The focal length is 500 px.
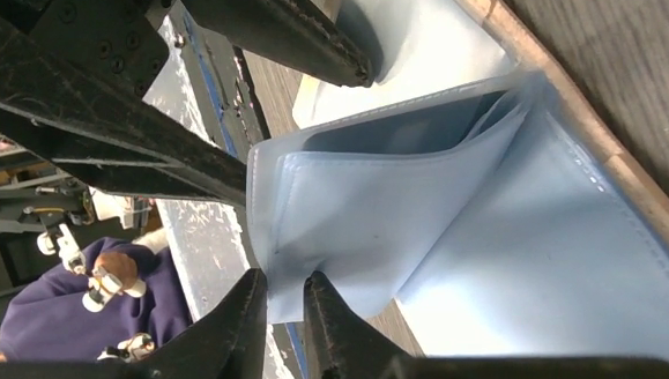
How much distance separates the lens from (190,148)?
0.432 ft

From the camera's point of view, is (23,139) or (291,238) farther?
(23,139)

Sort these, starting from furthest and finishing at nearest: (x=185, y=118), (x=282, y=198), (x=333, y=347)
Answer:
(x=185, y=118) → (x=282, y=198) → (x=333, y=347)

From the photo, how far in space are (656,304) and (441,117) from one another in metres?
0.054

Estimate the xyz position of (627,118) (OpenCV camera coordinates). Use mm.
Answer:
(56, -14, 102)

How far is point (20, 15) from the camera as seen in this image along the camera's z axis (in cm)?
13.2

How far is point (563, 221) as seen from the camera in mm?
111

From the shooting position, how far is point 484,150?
11.1cm

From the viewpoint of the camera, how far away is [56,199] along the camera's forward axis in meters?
0.937

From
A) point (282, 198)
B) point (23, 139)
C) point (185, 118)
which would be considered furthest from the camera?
point (185, 118)

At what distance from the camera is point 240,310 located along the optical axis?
0.341 ft

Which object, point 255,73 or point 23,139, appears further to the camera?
point 255,73

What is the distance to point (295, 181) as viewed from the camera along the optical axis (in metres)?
0.103

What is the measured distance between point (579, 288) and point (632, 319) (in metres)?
0.012

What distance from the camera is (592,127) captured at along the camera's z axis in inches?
4.10

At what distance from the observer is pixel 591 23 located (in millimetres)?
104

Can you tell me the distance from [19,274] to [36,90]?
4417 millimetres

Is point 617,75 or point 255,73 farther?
point 255,73

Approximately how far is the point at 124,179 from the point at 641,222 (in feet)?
0.486

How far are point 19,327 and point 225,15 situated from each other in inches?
46.79

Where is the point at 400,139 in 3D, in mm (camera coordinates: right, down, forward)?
(13, -10, 106)

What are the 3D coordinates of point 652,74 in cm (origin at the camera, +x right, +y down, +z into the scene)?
(5.7, -2.1, 9.6)
